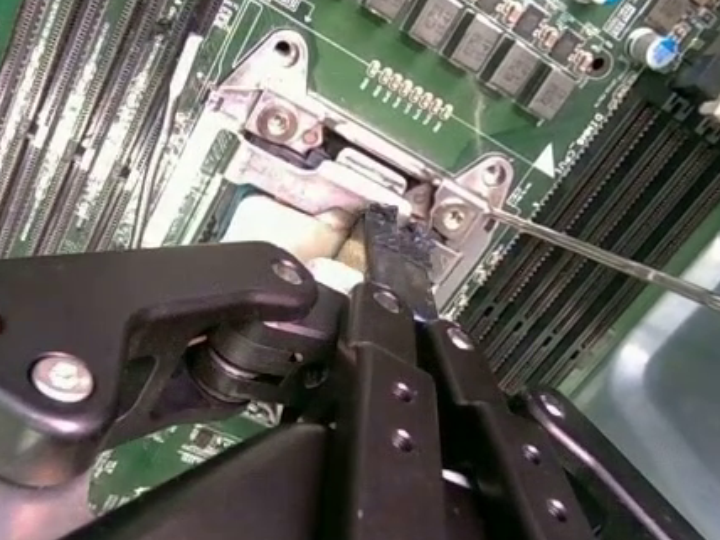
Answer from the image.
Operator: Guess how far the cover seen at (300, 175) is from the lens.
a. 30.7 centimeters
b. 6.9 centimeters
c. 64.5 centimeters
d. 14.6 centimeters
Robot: d
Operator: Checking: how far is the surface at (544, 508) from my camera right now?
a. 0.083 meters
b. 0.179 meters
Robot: a
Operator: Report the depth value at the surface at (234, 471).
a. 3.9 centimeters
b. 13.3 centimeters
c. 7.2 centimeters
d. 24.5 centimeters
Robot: c
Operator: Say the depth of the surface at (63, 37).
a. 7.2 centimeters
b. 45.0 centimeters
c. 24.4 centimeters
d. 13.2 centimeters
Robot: d
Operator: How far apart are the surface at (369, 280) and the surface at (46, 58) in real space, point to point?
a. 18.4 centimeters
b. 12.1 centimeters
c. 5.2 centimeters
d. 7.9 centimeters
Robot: d
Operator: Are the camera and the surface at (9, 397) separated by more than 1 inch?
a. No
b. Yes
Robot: b
